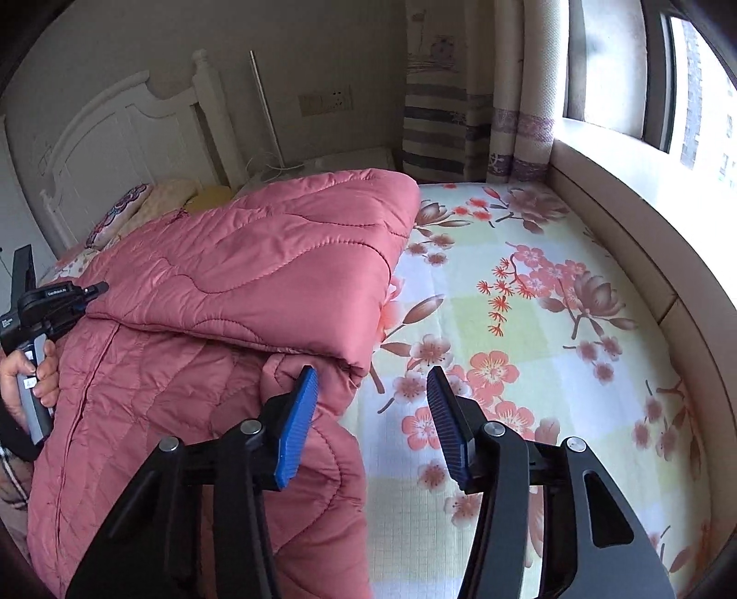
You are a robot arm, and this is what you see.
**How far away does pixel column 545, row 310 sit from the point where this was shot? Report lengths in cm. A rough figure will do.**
17 cm

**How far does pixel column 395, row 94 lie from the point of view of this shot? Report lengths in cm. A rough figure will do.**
75 cm

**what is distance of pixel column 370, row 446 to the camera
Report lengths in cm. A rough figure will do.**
13 cm

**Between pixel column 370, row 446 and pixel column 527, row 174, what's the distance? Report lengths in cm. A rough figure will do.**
34 cm

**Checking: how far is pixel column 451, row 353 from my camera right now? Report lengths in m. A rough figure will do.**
0.16 m

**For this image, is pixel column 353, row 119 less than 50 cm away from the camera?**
no

